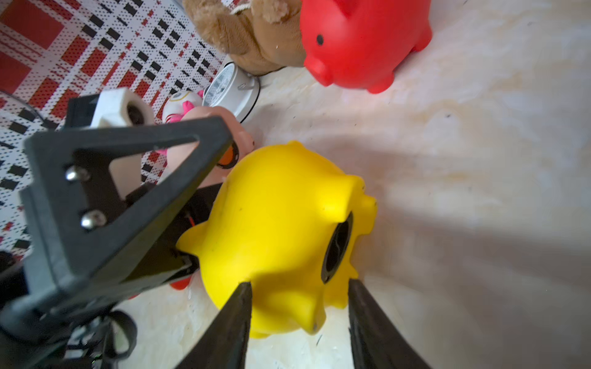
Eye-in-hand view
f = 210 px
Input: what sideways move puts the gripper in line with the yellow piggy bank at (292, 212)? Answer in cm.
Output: 0.3 centimetres to the left
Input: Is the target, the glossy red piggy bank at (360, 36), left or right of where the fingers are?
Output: right
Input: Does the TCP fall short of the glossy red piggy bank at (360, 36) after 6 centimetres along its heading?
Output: yes
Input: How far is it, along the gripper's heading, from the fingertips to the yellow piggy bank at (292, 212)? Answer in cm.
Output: ~2.1 centimetres
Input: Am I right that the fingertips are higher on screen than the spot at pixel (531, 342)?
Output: yes
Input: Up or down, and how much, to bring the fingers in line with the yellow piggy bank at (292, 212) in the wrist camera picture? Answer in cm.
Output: 3.1 centimetres up
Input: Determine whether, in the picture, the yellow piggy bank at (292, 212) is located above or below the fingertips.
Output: above
